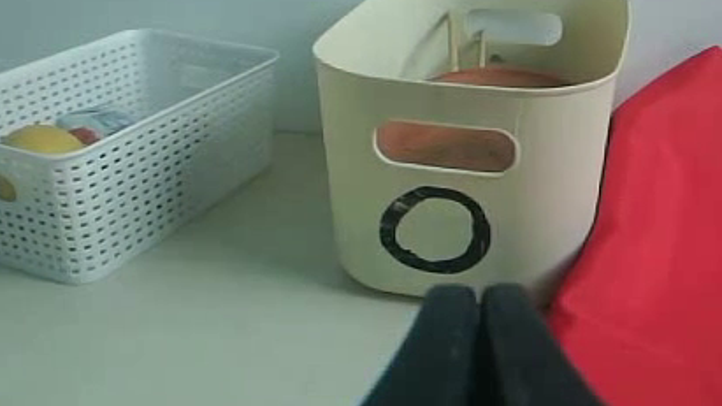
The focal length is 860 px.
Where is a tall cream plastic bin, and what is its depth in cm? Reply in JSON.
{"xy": [418, 229], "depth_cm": 48.2}
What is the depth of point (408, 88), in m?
0.444
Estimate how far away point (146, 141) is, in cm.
53.7
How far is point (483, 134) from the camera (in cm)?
46.6
